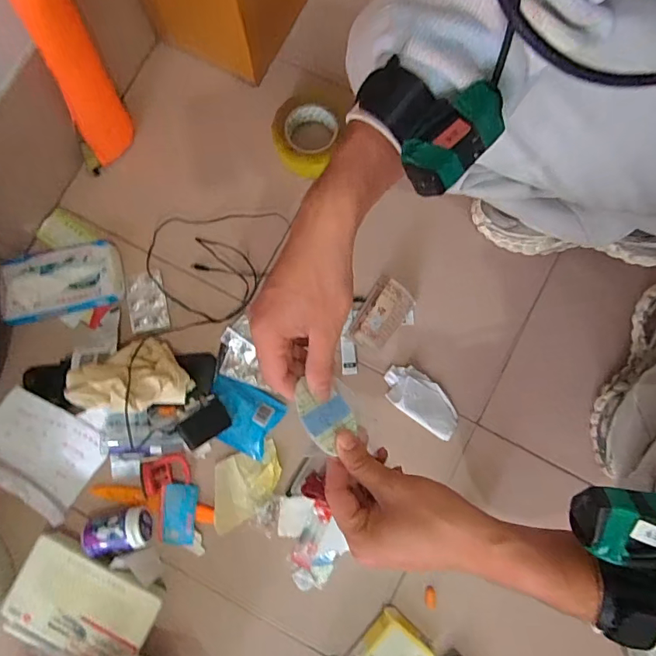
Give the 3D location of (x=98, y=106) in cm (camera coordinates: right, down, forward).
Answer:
(-32.4, -31.3, 64.9)

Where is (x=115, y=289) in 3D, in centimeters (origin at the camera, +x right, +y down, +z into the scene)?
(-31.7, -5.6, 67.6)

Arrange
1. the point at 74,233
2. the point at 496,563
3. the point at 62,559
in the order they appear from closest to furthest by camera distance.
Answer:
the point at 496,563, the point at 62,559, the point at 74,233

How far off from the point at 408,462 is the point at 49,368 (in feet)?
1.85

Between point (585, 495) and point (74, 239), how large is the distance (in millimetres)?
741

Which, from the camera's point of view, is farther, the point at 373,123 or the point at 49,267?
the point at 49,267

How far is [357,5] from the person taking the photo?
973mm

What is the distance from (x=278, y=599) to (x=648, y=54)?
0.73m

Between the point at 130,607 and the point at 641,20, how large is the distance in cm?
80.8

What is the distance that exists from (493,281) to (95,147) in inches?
25.20

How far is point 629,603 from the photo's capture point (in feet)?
0.91

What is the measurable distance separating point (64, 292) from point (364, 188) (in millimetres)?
549

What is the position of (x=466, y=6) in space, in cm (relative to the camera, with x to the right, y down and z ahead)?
(8.4, -19.5, 28.7)

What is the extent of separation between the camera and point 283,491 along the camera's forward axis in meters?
0.66

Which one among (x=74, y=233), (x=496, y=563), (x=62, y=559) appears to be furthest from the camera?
(x=74, y=233)

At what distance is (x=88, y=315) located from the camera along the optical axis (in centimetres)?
69.8

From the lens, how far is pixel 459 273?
2.365ft

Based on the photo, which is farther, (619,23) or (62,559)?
(62,559)

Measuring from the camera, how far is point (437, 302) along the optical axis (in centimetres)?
71.4

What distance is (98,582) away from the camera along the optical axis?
604 millimetres

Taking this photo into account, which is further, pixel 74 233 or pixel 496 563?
pixel 74 233

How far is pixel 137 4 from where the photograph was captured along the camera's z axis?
67.6 centimetres

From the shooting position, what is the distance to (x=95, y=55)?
60.9cm
